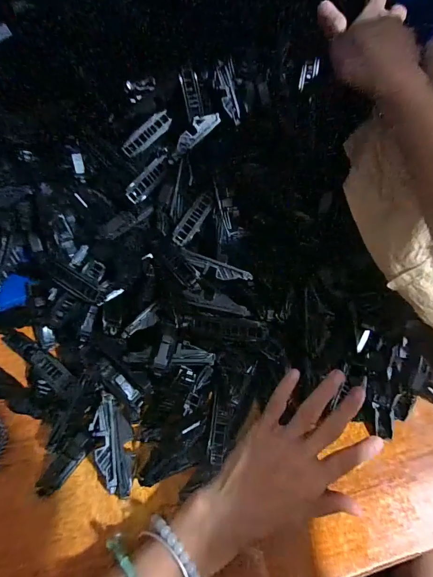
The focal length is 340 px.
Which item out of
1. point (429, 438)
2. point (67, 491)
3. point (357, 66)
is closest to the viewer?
point (357, 66)

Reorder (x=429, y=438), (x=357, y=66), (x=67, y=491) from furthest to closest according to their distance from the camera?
(x=429, y=438), (x=67, y=491), (x=357, y=66)

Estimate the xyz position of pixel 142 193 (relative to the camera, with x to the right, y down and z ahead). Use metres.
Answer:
(-0.080, -0.105, 0.365)

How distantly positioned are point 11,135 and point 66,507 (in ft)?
1.219

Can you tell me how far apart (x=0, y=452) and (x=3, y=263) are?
0.611 feet

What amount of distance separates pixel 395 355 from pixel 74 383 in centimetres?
32.0

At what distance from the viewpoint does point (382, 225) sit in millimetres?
316

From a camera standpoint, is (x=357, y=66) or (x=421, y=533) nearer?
(x=357, y=66)

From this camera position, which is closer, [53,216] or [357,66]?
[357,66]

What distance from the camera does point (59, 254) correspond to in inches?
14.54

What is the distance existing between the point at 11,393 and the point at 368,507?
0.354 metres

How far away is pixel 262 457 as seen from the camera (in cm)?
29.6

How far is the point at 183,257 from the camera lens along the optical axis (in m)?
0.359

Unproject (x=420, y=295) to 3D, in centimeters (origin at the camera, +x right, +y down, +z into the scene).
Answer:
(17.9, 0.5, 30.8)

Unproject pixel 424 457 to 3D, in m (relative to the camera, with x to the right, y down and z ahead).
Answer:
(0.199, 0.161, 0.345)

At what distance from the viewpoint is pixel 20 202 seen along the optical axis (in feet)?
1.196

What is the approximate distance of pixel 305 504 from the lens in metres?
0.297

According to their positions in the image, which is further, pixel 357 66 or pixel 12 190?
pixel 12 190

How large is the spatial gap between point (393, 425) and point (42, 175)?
45.0cm

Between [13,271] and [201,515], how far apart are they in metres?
0.301

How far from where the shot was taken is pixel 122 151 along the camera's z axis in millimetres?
377

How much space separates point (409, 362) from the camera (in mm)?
354

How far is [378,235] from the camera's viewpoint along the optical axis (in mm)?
319
